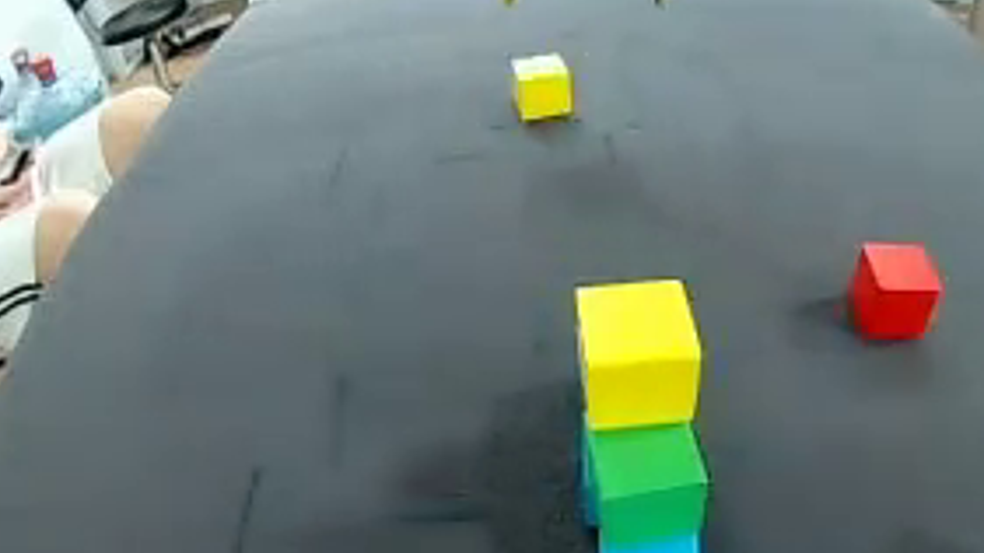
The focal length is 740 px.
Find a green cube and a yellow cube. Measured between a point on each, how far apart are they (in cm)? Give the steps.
Green cube: at (653, 481), depth ≈ 20.0 cm
Yellow cube: at (639, 344), depth ≈ 19.4 cm
Gap in the image plane ≈ 3.7 cm
Depth gap = 20.0 − 19.4 = 0.6 cm
Total distance = √(gap in the image plane² + depth gap²) = √(3.7² + 0.6²) = 3.7 cm
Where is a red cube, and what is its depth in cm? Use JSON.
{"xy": [894, 288], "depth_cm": 28.8}
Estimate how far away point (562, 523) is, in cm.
26.0
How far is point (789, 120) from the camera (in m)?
0.432
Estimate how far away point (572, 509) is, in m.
0.264
